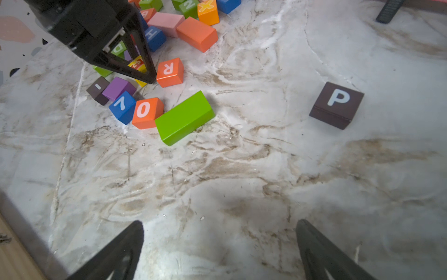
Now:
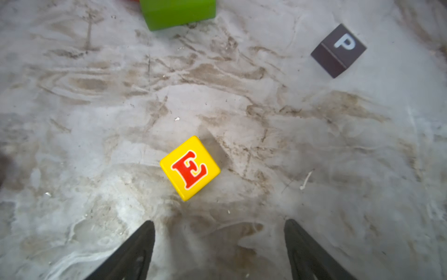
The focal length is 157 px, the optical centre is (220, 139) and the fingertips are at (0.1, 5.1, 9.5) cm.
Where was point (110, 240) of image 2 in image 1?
out of view
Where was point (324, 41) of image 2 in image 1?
[317, 102]
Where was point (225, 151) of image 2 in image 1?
[254, 242]
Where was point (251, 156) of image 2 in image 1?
[282, 242]
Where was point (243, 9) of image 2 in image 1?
[236, 100]
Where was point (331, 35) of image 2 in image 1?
[322, 95]
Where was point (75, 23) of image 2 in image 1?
[119, 159]
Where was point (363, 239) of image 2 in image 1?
out of view
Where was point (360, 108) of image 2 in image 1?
[389, 151]
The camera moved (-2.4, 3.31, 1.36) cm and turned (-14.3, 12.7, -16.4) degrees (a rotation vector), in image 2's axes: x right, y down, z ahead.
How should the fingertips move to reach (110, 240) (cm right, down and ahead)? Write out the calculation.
Same point in image 1: out of view, so can't triangulate
Estimated depth ~ 10.6 cm
Right of the camera ~ -7.4 cm
Down from the camera ~ 6.4 cm
From the fingertips = (right, down, depth) - fingertips = (-7.4, 6.4, 10.6) - (0.1, 5.1, 9.5) = (-7.5, 1.3, 1.1) cm
Would closing now pinch that exact spot? no
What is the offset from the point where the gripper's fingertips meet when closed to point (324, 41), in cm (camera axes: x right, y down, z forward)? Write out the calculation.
Same point in image 1: (317, 102)
Lens distortion: small
With the camera's turn undone = (317, 102) rotated by (14.3, -12.7, 16.4) degrees = (290, 89)
Shift in y = 89 - 41 = 48 px
Pixels from centre = 89 - 139 = -50 px
Depth = (focal length * move down - pixels from centre * move ahead) / shift = (157 * 3.31 - (-50) * 1.36) / 48 = (519.67 - (-68)) / 48 = 587.67 / 48 = 12.2 cm
Right of the camera ~ 8.1 cm
Down from the camera ~ -7.1 cm
From the fingertips = (right, down, depth) - fingertips = (8.1, -7.1, 12.2) - (0.1, 5.1, 9.5) = (8.0, -12.2, 2.7) cm
Would closing now pinch that exact spot? no
